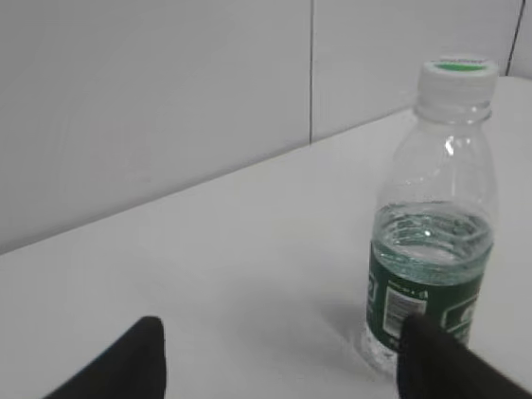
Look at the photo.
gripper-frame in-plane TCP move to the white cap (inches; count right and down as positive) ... (+3, -2)
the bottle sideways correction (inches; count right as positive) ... +3
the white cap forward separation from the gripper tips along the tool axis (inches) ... 4
